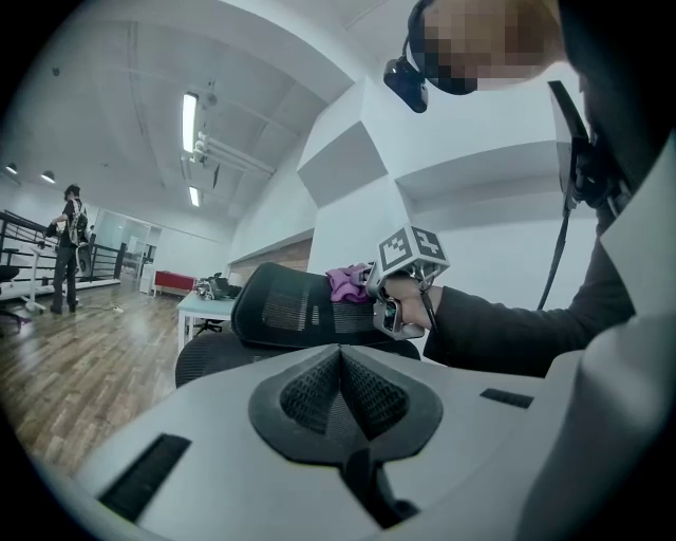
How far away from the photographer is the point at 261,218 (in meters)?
2.064

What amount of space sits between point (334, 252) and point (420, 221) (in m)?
0.371

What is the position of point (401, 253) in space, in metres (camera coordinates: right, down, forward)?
(0.090, -0.019, 0.220)

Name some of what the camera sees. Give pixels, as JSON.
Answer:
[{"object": "person", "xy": [71, 248]}, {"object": "red sofa", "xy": [172, 280]}, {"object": "black railing", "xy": [23, 228]}]

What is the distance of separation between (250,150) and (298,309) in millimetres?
3212

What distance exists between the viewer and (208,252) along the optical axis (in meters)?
3.805

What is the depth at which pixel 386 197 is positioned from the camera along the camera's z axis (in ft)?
1.636

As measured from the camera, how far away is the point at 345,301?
357 mm

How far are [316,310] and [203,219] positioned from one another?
530.6cm

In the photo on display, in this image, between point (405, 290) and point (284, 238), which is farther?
point (284, 238)

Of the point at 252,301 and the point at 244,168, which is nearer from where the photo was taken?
the point at 252,301

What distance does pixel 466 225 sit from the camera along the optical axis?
45.5cm

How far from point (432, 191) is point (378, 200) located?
0.232 meters

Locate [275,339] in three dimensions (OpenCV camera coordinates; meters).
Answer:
(-0.109, 0.125, 0.246)

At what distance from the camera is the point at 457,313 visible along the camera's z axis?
0.181 m

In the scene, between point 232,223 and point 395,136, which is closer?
point 395,136

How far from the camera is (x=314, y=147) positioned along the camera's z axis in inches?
25.41

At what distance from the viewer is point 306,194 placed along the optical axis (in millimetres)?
1144
